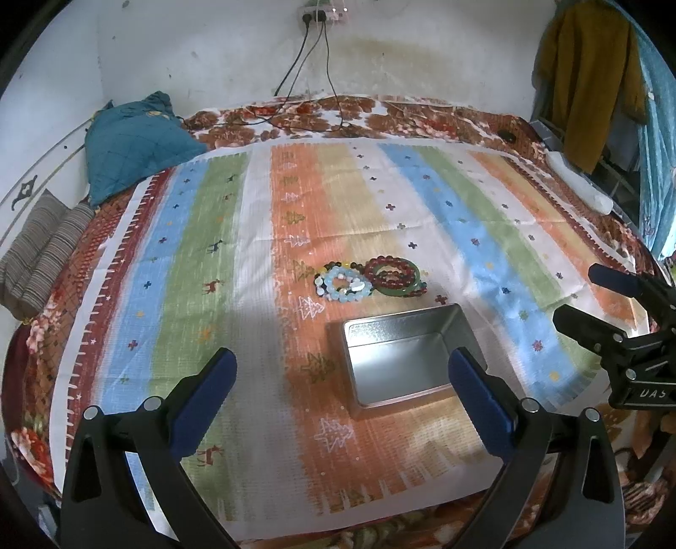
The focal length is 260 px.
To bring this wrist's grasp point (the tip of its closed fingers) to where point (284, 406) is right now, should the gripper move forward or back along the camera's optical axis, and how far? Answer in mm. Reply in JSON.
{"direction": "forward", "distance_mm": 119}

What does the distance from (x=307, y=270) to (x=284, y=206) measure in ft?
0.565

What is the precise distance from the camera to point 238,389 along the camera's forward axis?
0.256 metres

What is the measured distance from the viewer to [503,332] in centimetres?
31.5

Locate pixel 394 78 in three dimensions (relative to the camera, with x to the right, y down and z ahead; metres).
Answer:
(0.214, -0.828, 0.826)

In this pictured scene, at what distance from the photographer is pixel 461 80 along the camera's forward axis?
827 mm

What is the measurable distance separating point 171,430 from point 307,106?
103.8 cm

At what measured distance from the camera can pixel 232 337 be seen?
11.82 inches

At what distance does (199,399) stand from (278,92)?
3.576 ft

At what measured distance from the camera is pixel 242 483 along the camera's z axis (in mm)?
187

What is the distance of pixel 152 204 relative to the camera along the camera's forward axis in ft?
1.599

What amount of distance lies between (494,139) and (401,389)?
1078 millimetres

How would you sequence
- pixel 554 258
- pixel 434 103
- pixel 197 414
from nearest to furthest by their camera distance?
pixel 197 414 < pixel 554 258 < pixel 434 103

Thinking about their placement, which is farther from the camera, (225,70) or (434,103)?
(434,103)

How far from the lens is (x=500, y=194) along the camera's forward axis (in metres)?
0.585

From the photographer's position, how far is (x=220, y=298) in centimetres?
34.0

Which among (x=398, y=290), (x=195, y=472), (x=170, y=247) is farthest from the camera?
(x=170, y=247)

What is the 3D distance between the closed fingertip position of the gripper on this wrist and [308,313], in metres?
0.205

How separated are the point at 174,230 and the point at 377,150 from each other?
22.24 inches

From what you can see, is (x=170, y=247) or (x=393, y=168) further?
(x=393, y=168)

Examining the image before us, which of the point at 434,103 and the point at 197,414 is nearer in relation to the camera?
the point at 197,414

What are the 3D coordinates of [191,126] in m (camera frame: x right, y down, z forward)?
(-0.569, -0.570, 0.730)

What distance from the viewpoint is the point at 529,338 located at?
12.27 inches

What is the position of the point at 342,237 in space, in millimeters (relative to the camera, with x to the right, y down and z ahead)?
(-1, -69, 434)

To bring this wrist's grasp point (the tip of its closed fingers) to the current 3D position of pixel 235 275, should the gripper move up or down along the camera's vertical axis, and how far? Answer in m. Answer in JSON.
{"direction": "up", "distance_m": 0.039}

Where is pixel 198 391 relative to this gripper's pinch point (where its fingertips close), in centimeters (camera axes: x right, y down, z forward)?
(-5.1, 0.5, -5.5)

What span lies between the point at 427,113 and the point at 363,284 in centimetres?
89.6
